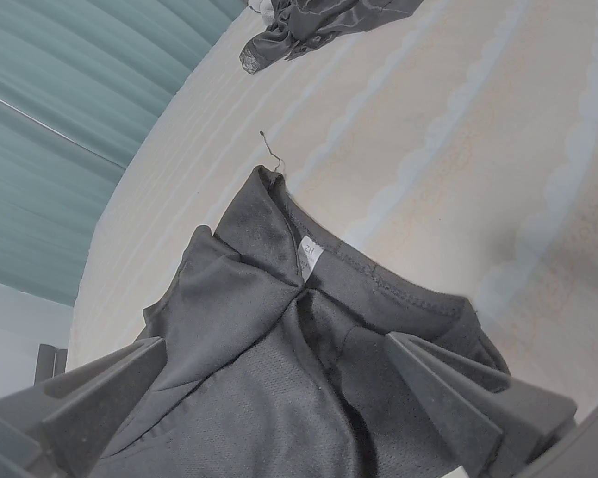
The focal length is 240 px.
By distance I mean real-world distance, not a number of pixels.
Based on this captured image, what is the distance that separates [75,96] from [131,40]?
48.6 cm

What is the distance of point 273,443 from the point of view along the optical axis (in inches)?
4.09

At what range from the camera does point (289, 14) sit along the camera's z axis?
0.885 ft

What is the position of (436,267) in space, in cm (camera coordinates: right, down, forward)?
(6.7, 1.4, 11.0)

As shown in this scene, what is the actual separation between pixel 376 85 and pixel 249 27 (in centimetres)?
67.6

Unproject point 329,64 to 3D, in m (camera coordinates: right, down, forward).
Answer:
(0.039, -0.189, 0.225)

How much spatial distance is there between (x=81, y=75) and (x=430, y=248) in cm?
179.1

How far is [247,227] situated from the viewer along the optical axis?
183mm

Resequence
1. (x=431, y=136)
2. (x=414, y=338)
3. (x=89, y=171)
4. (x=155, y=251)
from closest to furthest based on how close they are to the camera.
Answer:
(x=414, y=338) → (x=431, y=136) → (x=155, y=251) → (x=89, y=171)

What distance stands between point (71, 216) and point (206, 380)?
79.10 inches

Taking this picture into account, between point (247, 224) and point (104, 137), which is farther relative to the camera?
point (104, 137)

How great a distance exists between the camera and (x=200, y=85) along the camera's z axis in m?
0.62

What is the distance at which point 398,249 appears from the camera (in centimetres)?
12.6

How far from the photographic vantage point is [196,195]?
0.30 m

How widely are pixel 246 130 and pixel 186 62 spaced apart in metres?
1.43

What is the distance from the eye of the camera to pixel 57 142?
992mm

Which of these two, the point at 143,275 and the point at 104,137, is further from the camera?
the point at 104,137

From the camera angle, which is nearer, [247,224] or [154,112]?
[247,224]

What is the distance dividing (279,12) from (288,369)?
0.47 metres

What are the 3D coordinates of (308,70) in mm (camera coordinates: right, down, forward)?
(16, -199, 247)

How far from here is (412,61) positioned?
0.16m

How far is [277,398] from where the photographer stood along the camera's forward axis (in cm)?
11.6

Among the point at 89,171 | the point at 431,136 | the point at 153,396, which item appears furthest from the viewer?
the point at 89,171
